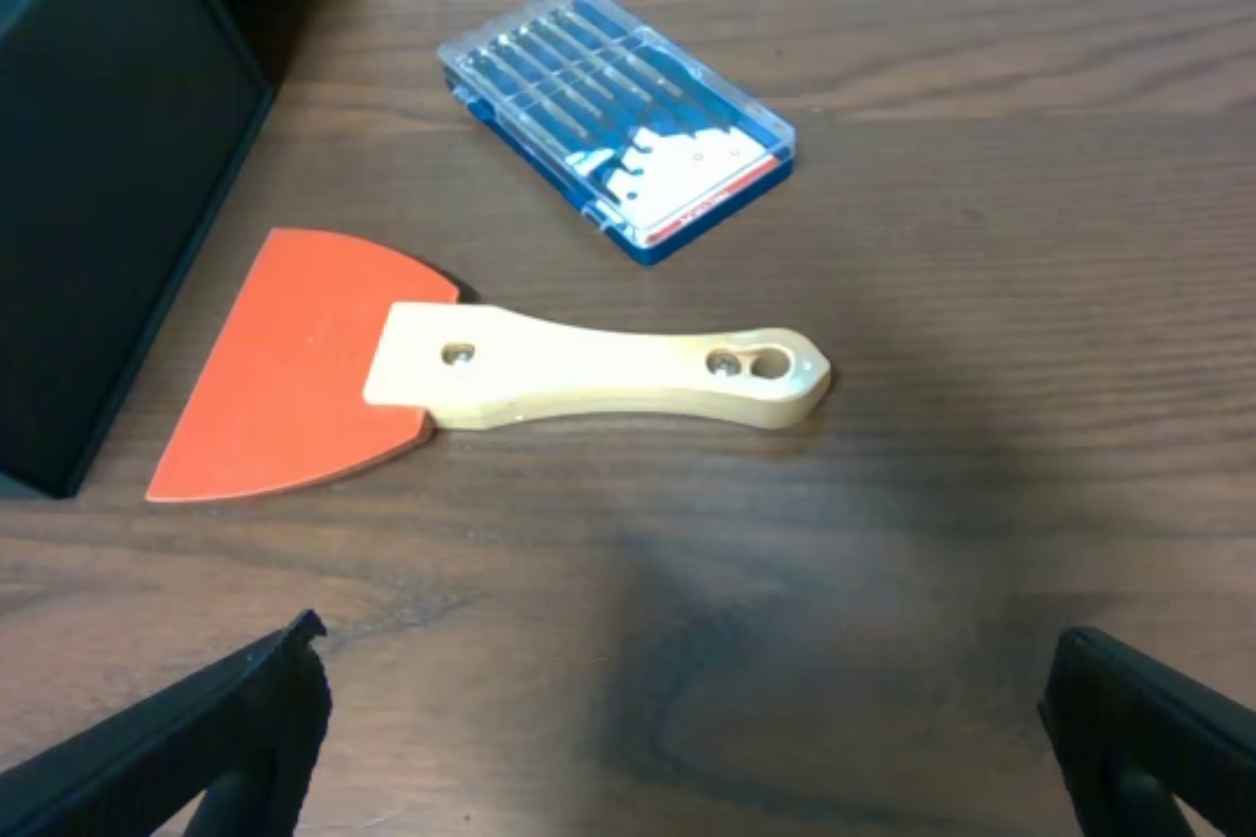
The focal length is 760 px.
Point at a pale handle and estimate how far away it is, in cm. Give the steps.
Pixel: (480, 384)
Edge pixels: (372, 363), (829, 383)
Size in the image = sqrt((829 - 372)^2 + (383 - 363)^2) = 457 px
Real size ≈ 13.0 cm
Depth = focal length * real size / size in the image = 760 * 13.0 / 457 = 21.6 cm
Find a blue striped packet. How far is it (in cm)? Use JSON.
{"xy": [619, 126], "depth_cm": 27.2}
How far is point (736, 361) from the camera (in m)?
0.21
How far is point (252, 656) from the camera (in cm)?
8.2
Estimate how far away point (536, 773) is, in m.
0.17
